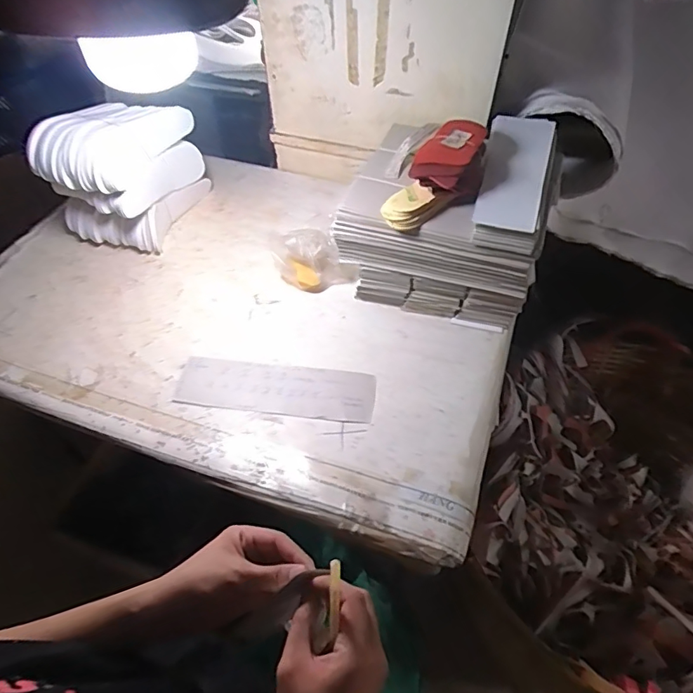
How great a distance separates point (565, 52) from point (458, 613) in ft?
4.100

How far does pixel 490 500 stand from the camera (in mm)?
1099

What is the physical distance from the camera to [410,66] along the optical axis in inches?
35.82

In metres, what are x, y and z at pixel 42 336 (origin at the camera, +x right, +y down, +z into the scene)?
(-0.567, -0.018, 0.914)

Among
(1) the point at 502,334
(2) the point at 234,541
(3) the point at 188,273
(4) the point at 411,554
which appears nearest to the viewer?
(2) the point at 234,541

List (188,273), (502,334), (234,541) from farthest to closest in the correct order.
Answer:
(188,273) → (502,334) → (234,541)

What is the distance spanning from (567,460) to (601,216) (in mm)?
578

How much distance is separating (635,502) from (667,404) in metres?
0.255

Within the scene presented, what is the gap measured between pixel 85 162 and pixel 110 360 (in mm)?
414

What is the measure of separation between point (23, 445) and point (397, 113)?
127.2cm

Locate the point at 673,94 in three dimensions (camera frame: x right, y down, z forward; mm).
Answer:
(759, -585, 1141)

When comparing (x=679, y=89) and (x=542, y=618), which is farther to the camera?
(x=679, y=89)

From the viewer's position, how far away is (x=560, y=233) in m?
1.106

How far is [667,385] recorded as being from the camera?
1168mm

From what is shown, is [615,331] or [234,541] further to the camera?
[615,331]

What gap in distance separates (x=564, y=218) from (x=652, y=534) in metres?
0.727

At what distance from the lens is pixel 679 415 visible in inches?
46.31

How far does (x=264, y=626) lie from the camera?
461mm

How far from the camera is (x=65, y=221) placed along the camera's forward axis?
1.089 meters

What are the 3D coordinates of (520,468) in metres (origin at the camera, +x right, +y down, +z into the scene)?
(0.399, 0.280, 1.125)

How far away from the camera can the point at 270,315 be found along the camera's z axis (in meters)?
0.920

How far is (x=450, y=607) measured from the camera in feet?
3.315
